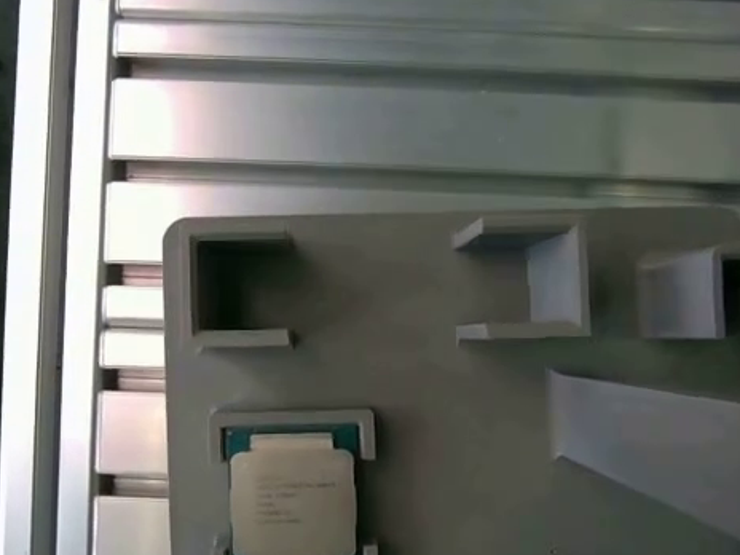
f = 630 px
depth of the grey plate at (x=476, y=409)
approx. 23.4cm

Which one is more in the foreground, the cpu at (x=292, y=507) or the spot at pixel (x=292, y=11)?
the cpu at (x=292, y=507)

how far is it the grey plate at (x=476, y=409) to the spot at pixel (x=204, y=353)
approx. 10.2cm

